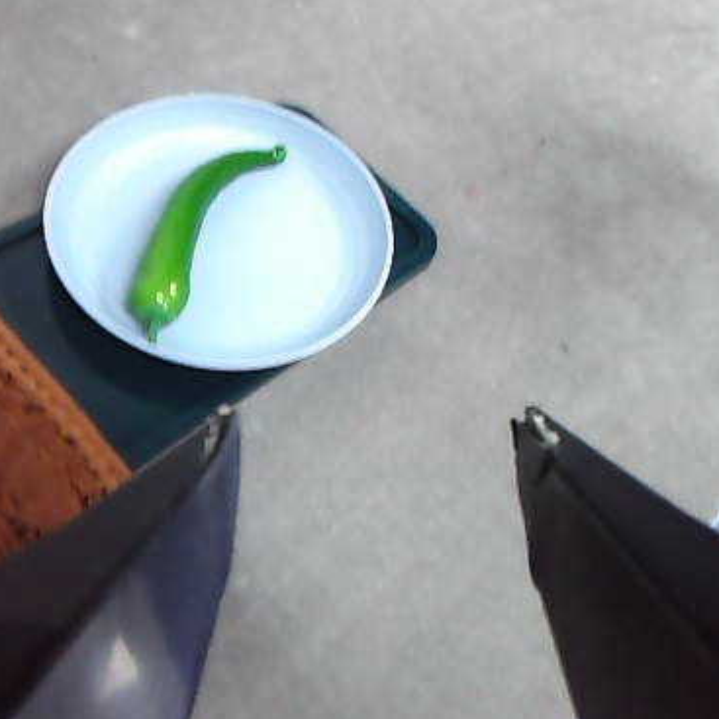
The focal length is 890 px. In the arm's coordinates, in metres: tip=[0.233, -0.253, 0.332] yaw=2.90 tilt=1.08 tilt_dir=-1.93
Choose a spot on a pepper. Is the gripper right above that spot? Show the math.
Pepper: pixel (163, 277)
Spot straight below the gripper: below the image
Gap right in the image ≈ -0.061 m
Gap up in the image ≈ 0.247 m
Image right, in the arm's axes = (cos(yaw), sin(yaw)) = (cos(2.90), sin(2.90)) = (-0.971, 0.239)
Image up, in the arm's axes = (-sin(yaw), cos(yaw)) = (-0.239, -0.971)
Move = gap right × image right + gap up × image up = -0.061 × (-0.971, 0.239) + 0.247 × (-0.239, -0.971) = (0.000, -0.254) m
New position = tip + move = (0.233, -0.253) + (0.000, -0.254) = (0.233, -0.507) m
Distance to move = √(0.000² + (-0.254)²) = 0.254 m
Lined up (within 0.02 m)? 0.254 ≥ 0.02, so no
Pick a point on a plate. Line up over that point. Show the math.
Plate: pixel (294, 247)
Spot straight below the gripper: below the image
Gap right in the image ≈ 0.011 m
Gap up in the image ≈ 0.296 m
Image right, in the arm's axes = (cos(yaw), sin(yaw)) = (cos(2.90), sin(2.90)) = (-0.971, 0.239)
Image up, in the arm's axes = (-sin(yaw), cos(yaw)) = (-0.239, -0.971)
Move = gap right × image right + gap up × image up = 0.011 × (-0.971, 0.239) + 0.296 × (-0.239, -0.971) = (-0.081, -0.285) m
New position = tip + move = (0.233, -0.253) + (-0.081, -0.285) = (0.152, -0.538) m
Distance to move = √((-0.081)² + (-0.285)²) = 0.296 m
Lined up before the move (within 0.02 m)? 0.296 ≥ 0.02, so no
